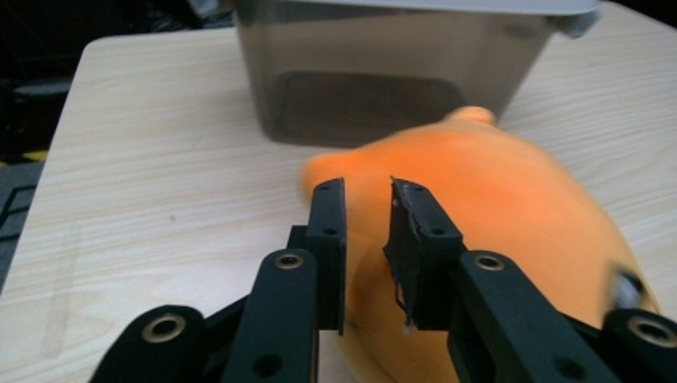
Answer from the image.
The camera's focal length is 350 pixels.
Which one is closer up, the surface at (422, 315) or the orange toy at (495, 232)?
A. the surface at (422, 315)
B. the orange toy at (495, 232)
A
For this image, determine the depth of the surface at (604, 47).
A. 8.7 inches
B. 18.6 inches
B
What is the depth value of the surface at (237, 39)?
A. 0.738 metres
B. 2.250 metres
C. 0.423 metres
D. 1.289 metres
C
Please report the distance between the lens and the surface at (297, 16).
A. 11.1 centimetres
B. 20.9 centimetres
B
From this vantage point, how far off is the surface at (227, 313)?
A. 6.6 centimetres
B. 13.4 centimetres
A
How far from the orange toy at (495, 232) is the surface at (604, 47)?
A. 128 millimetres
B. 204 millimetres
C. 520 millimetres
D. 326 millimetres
C
